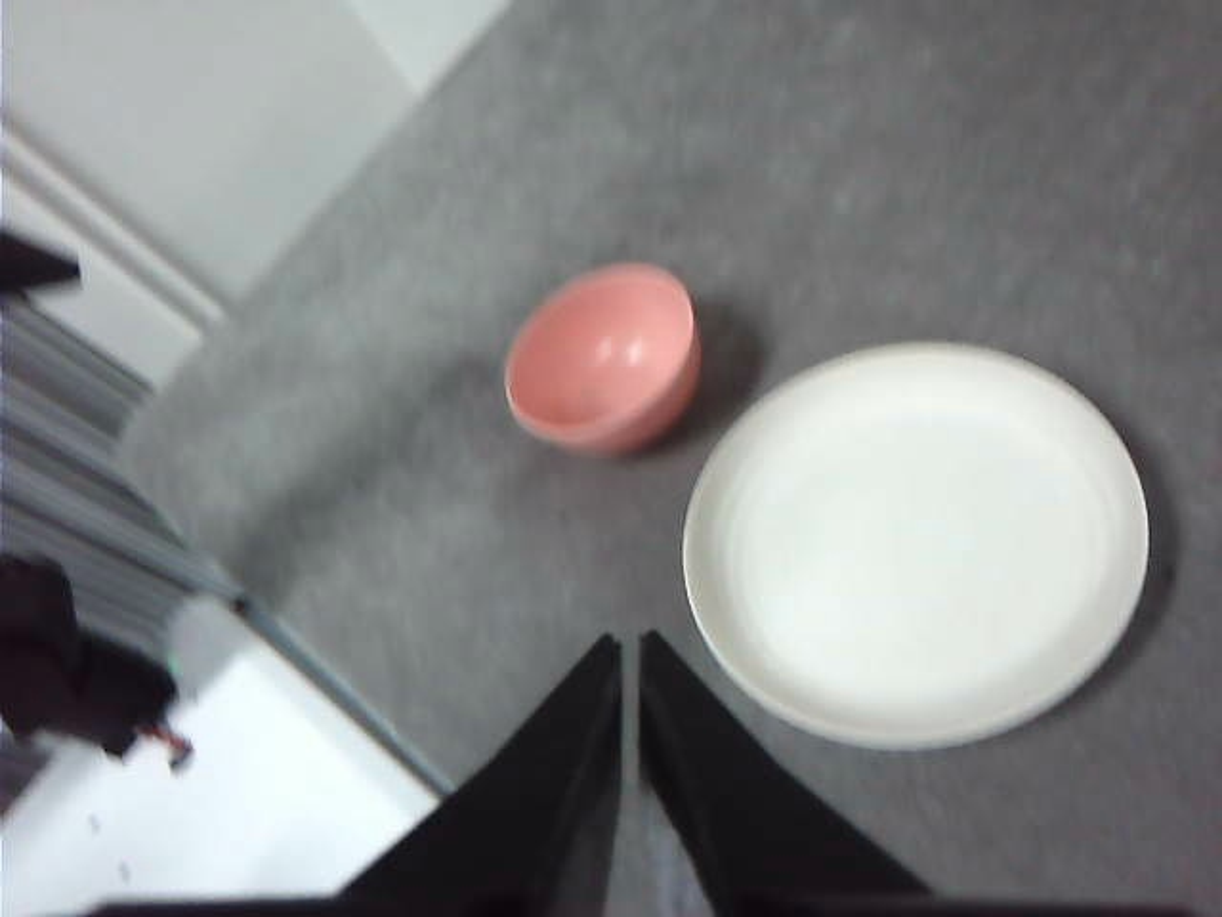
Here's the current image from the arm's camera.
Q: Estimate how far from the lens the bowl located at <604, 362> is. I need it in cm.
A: 54.9
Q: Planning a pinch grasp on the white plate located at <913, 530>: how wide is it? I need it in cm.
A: 20.1
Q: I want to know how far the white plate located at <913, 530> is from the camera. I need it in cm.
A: 41.0
